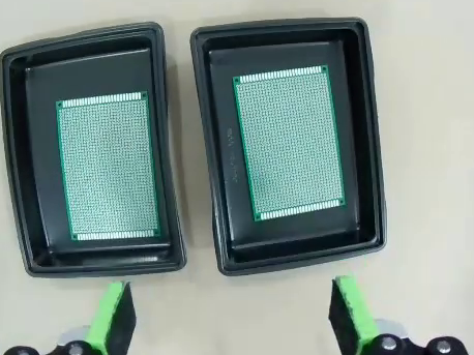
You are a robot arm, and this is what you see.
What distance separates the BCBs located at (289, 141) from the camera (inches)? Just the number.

11.9

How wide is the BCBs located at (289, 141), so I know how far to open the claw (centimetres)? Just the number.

7.9

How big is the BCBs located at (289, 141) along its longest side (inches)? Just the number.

4.7

